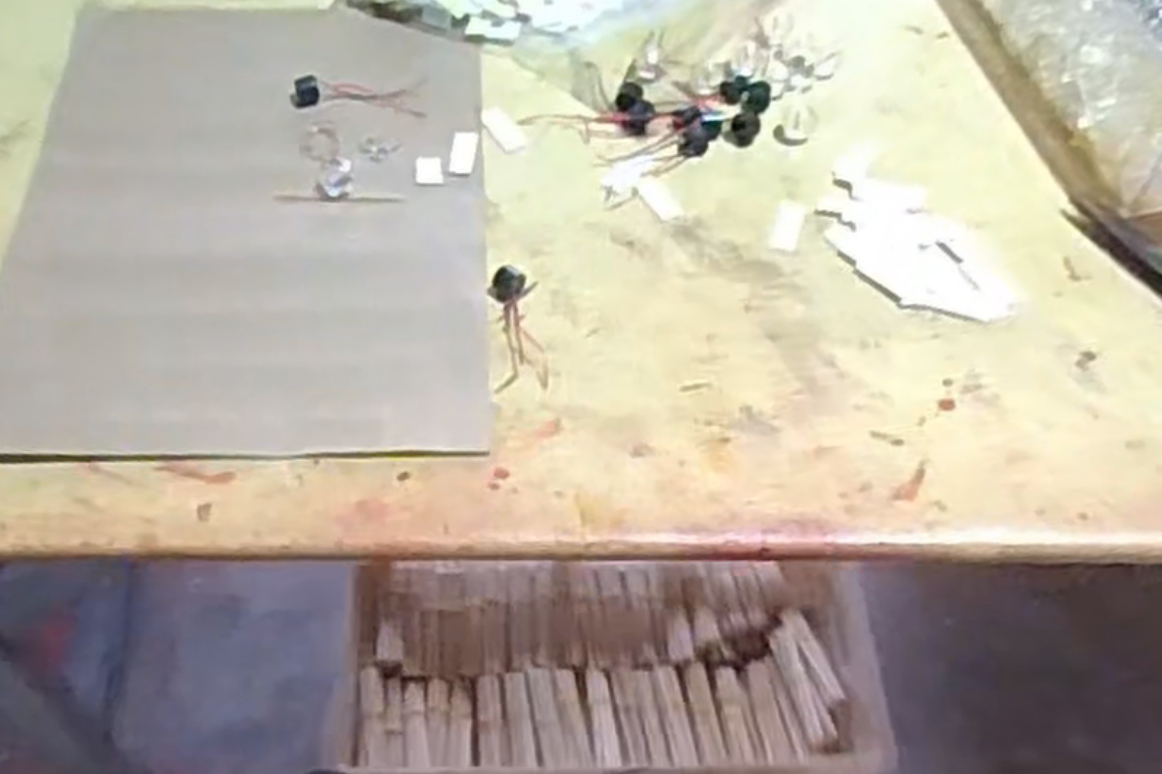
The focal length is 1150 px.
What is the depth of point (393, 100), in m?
0.555
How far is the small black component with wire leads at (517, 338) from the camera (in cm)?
47.7
